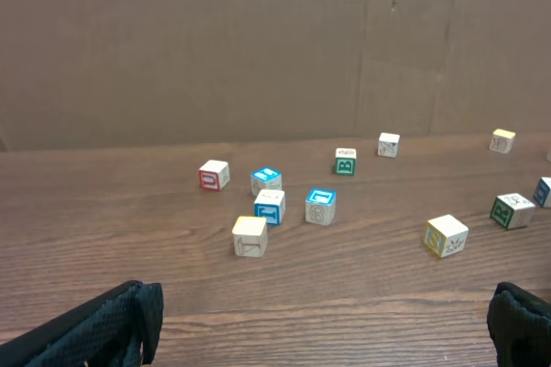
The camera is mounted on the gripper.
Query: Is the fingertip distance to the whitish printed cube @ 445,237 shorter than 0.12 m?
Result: no
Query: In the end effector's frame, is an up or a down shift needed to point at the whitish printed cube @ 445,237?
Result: down
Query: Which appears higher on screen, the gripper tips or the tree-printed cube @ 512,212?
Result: the tree-printed cube @ 512,212
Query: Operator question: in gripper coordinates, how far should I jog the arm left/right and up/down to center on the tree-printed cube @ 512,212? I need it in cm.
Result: right 23.1, down 12.9
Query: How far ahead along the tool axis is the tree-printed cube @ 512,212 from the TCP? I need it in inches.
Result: 10.2
